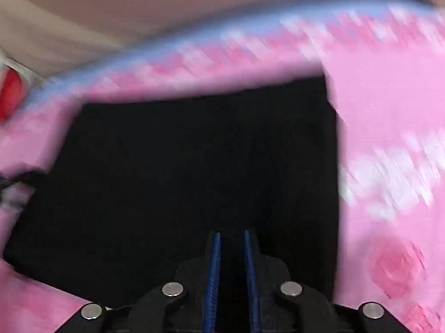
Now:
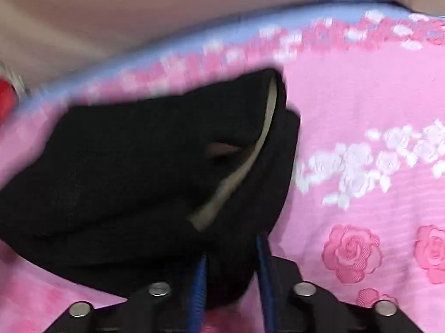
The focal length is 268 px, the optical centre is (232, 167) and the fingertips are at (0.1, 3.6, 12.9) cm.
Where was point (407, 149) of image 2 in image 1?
out of view
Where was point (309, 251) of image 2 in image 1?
[357, 264]
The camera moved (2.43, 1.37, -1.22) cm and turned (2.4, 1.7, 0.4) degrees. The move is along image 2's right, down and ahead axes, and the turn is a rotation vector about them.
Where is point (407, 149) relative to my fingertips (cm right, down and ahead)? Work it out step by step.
Match in image 1: out of view, so can't triangulate
Estimated depth ≈ 18.1 cm
Right of the camera ≈ 14.0 cm
Down from the camera ≈ -1.5 cm
From the fingertips = (right, down, depth) − fingertips = (14.0, -1.5, 18.1) − (0.1, 3.6, 12.9) = (13.9, -5.1, 5.2) cm
If I closed now, would that point be between the fingertips? no
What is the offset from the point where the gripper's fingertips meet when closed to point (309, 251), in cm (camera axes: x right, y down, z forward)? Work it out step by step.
Match in image 1: (357, 264)
Lens distortion: too large to triangulate
Estimated depth ≈ 15.1 cm
Right of the camera ≈ 4.6 cm
Down from the camera ≈ 5.0 cm
From the fingertips = (right, down, depth) − fingertips = (4.6, 5.0, 15.1) − (0.1, 3.6, 12.9) = (4.5, 1.4, 2.2) cm
If I closed now, would that point be between the fingertips? no
